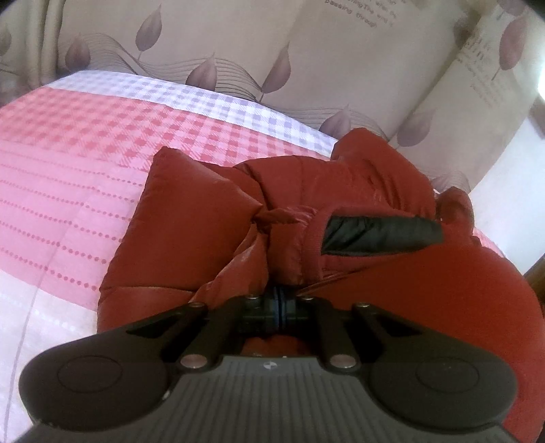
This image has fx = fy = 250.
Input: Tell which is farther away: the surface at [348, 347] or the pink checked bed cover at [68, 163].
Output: The more distant is the pink checked bed cover at [68, 163].
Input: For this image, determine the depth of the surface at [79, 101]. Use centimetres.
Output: The camera is 25.4 centimetres from the surface at [79, 101].
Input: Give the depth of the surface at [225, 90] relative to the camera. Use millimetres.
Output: That's 397 millimetres.
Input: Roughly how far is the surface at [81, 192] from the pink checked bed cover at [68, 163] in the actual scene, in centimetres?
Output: Just about 5.0 centimetres.
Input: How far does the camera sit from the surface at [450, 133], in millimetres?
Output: Depth: 353 millimetres.
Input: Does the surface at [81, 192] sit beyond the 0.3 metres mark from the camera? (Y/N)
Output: N
